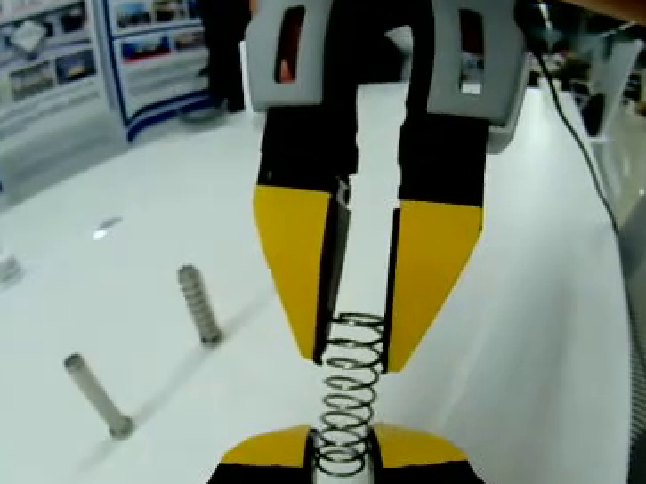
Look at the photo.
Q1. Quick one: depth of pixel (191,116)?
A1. 1056 mm

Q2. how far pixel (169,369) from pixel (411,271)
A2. 198 mm

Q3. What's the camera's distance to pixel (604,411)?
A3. 145 mm

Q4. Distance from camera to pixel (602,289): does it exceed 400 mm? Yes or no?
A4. No

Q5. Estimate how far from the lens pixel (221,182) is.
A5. 559 mm

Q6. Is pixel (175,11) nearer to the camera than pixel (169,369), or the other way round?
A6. Pixel (169,369)

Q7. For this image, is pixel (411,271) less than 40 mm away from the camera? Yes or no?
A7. No

